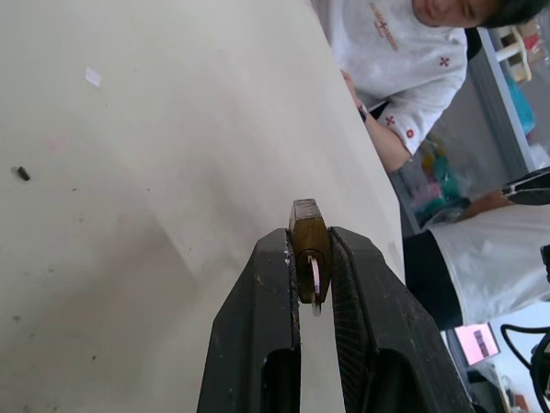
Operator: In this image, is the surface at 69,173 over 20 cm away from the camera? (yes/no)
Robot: no
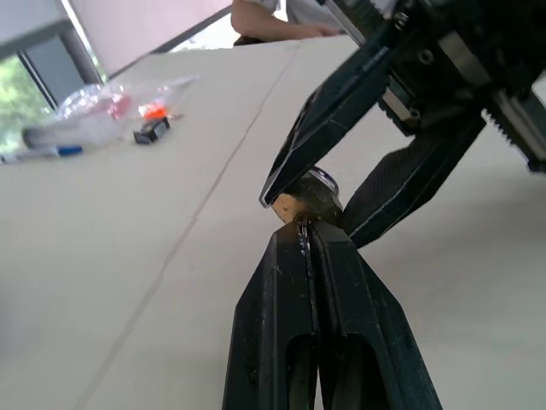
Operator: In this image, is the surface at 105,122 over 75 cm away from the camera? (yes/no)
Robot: no
